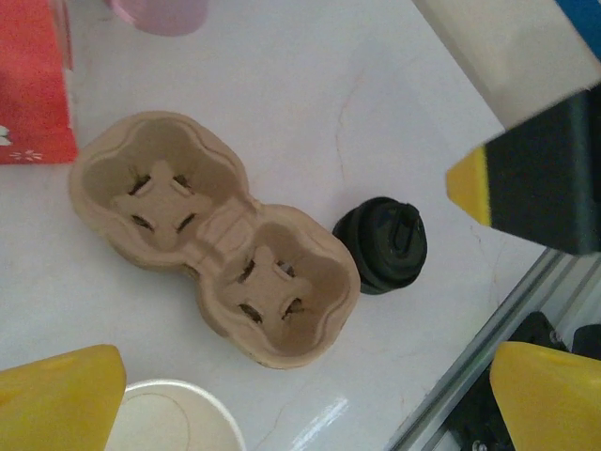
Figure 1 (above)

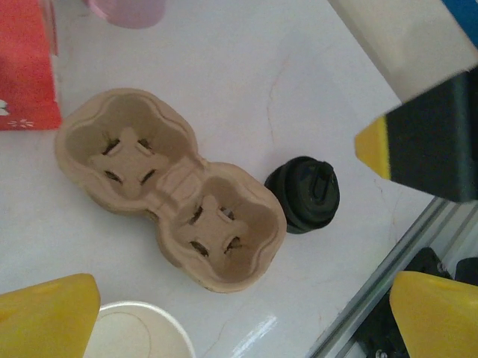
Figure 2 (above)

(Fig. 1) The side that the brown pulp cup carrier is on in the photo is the left.
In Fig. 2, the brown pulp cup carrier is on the left.
